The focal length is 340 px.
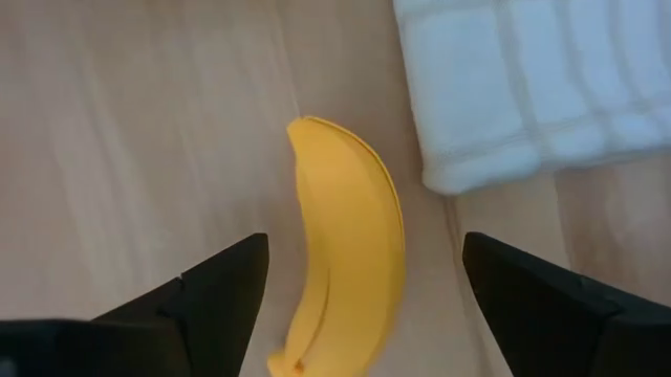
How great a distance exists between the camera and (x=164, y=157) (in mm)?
127

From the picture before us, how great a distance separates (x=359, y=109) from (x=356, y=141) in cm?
2.4

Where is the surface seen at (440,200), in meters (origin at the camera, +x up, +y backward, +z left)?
(-0.003, -0.133, -0.040)

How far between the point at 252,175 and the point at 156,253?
0.05 m

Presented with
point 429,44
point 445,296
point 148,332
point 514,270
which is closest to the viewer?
point 148,332

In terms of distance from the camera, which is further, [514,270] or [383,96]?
[383,96]

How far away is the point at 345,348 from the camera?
0.12 meters

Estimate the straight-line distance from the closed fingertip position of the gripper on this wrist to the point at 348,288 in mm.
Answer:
16

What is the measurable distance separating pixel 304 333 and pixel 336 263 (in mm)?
33

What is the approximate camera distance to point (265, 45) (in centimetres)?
12.7

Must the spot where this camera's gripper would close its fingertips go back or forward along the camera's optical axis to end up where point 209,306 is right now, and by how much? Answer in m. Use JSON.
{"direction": "back", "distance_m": 0.041}

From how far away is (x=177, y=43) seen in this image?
126 millimetres

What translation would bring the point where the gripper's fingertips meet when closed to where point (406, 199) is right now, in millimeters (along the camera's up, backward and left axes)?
(16, -23, -16)

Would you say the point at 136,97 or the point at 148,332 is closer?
the point at 148,332

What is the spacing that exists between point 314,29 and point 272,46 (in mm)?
17

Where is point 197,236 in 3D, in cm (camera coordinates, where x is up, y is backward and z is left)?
(-1.7, -12.9, 5.4)

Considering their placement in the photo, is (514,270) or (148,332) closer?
(148,332)

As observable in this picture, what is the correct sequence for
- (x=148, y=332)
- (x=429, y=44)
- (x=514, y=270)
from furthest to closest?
(x=429, y=44)
(x=514, y=270)
(x=148, y=332)

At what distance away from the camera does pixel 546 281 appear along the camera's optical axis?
0.236ft

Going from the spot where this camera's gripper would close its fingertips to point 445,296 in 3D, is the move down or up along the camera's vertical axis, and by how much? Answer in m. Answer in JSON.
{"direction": "down", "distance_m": 0.023}

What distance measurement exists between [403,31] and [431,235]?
2.97 inches

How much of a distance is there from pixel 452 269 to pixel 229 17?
12.9 cm

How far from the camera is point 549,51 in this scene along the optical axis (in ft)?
0.37

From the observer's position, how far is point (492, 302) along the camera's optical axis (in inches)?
3.56

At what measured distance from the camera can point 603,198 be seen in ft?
0.45

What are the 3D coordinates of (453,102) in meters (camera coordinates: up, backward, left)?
(0.030, -0.112, -0.038)

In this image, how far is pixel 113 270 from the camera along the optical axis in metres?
0.13
